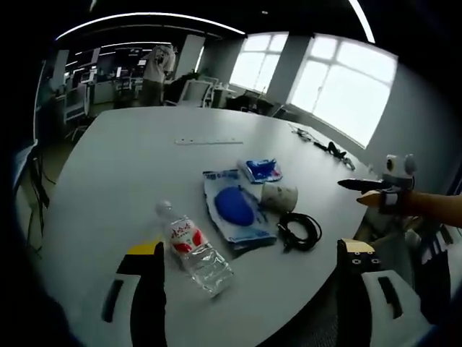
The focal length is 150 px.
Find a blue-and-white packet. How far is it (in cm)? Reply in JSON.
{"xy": [261, 170], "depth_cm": 48.0}
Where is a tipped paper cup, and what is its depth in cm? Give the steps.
Pixel: (281, 196)
Edges: (261, 196), (296, 201)
Size in the image = √((296 - 261)² + (201 - 196)²) = 35 px
Actual size ≈ 8.3 cm
Depth = focal length · actual size / size in the image = 150 · 8.3 / 35 = 35.6 cm
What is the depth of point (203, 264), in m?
0.175
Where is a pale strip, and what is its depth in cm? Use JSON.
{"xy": [208, 142], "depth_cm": 57.3}
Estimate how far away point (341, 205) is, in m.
0.491
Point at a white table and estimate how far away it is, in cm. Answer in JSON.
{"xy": [129, 181], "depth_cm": 28.9}
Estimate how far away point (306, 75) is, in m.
2.243
